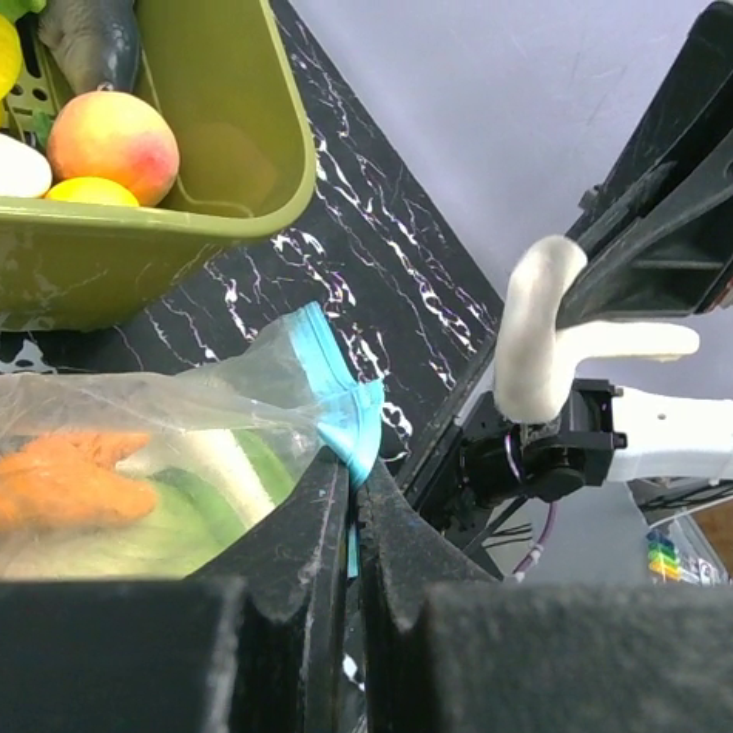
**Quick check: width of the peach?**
3 inches

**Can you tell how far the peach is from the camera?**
15 inches

